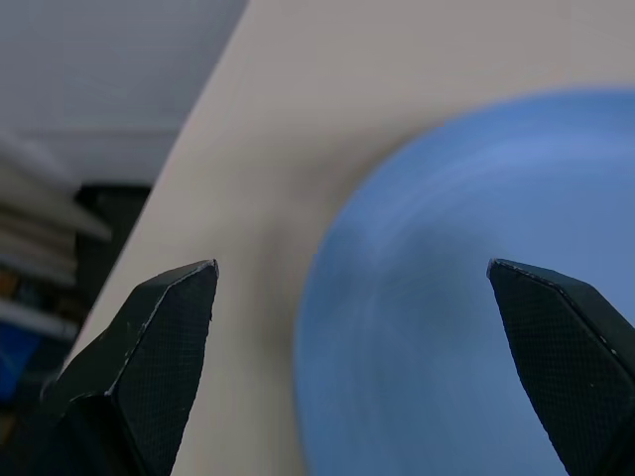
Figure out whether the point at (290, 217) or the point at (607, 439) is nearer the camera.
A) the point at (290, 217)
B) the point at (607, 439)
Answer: B
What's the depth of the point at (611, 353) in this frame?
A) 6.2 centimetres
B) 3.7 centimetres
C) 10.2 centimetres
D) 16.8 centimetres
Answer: A
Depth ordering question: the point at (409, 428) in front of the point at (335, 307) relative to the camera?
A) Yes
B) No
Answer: A
